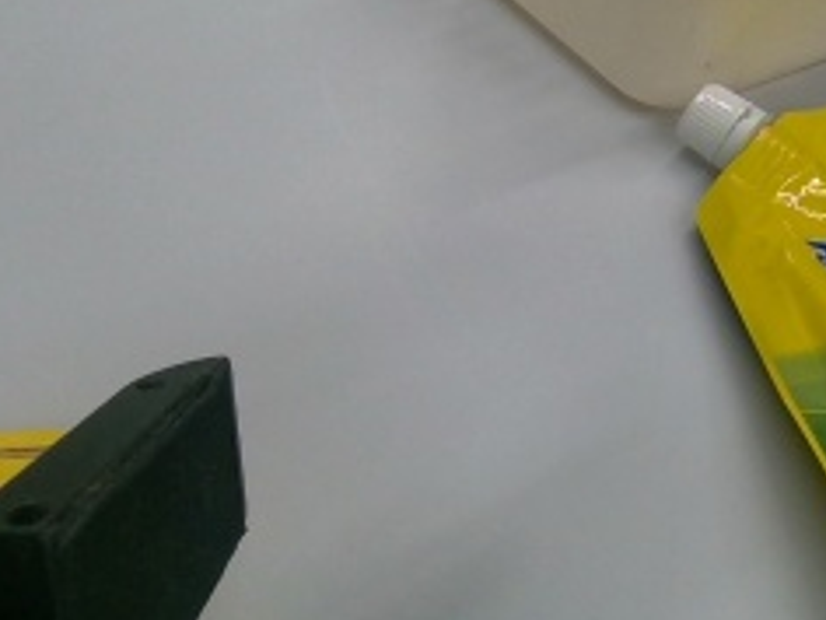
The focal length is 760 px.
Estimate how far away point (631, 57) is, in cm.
23.8
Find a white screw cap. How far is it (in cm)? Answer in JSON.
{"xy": [722, 120], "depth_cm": 22.2}
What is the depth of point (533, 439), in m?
0.172
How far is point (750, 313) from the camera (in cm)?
18.5
